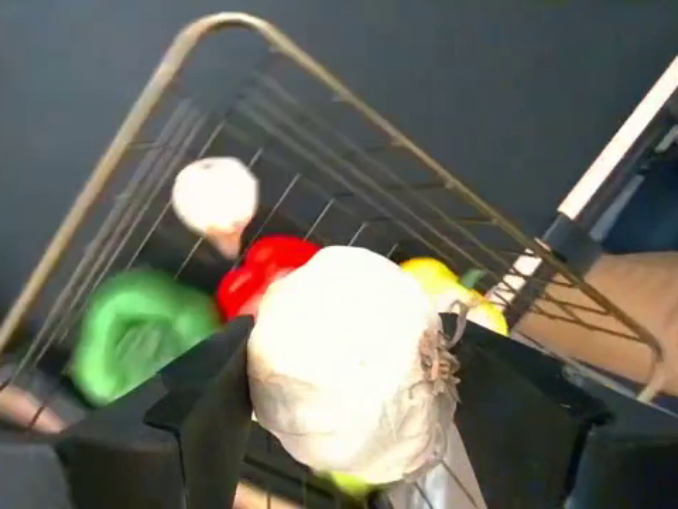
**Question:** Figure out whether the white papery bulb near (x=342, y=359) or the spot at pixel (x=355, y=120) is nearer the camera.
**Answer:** The white papery bulb near (x=342, y=359)

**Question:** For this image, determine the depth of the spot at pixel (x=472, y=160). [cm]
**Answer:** 32.8 cm

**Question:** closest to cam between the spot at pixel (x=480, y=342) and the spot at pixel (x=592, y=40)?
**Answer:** The spot at pixel (x=480, y=342)

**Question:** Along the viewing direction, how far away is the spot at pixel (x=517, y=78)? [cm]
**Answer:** 31.9 cm

